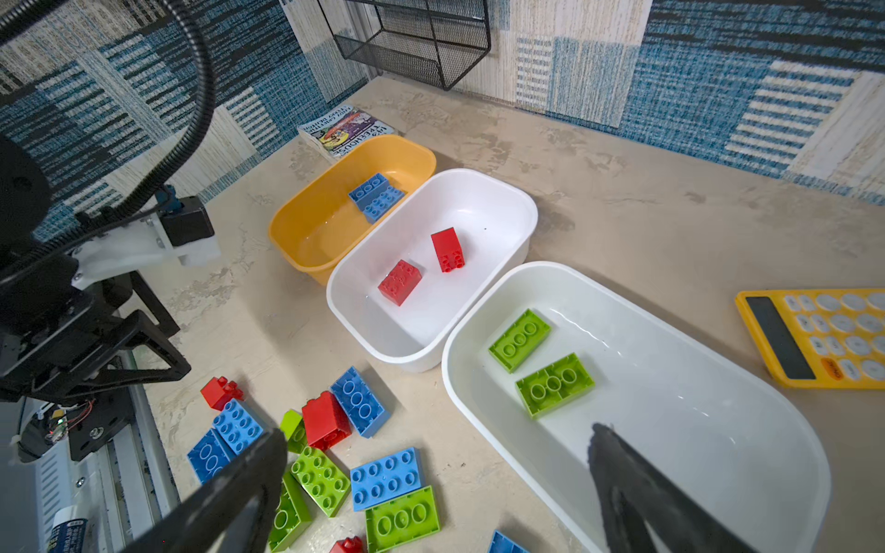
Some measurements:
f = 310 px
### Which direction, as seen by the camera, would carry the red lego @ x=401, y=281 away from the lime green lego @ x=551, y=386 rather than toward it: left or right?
left

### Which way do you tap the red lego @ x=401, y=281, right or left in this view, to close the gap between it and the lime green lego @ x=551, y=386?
right

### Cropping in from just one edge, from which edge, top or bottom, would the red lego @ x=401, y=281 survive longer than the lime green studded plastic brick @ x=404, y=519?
bottom

